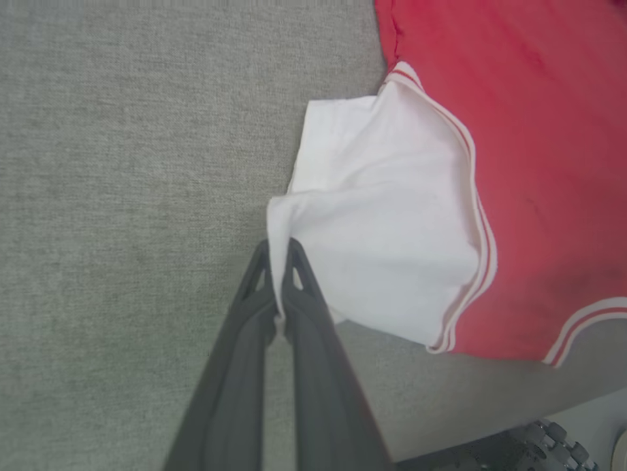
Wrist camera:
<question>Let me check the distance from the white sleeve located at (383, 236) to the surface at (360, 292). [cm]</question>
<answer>3.0</answer>
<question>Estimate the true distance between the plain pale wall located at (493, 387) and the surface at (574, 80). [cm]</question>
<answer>Can't see any plain pale wall</answer>
